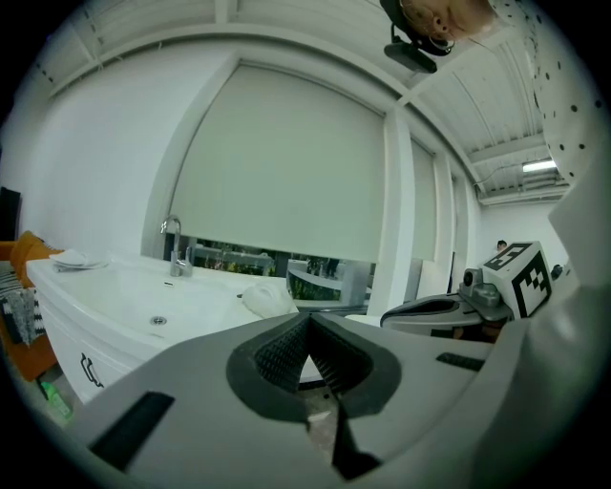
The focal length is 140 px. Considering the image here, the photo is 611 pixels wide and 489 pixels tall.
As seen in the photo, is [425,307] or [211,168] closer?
[425,307]

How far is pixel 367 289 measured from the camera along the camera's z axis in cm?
143.0

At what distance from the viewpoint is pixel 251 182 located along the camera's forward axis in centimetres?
79.8

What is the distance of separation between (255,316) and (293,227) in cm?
59.3

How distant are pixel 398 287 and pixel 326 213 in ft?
2.651

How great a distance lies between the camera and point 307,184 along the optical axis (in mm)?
904

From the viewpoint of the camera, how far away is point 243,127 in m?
0.761

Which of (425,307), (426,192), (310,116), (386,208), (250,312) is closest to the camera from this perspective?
(425,307)

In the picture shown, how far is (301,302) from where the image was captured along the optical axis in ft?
4.407

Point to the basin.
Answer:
[143, 307]

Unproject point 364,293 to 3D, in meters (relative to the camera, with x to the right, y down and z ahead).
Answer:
(0.608, 0.540, 1.420)

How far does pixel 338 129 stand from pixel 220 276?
4.276 feet

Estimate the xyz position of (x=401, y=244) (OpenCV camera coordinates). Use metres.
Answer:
(0.728, 0.017, 0.994)

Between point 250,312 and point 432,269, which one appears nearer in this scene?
point 250,312

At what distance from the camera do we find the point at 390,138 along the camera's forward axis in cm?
109.2

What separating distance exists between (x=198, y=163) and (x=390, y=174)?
146.0 centimetres

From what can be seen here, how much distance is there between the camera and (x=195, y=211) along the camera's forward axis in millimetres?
704

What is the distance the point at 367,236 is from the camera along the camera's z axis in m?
1.059
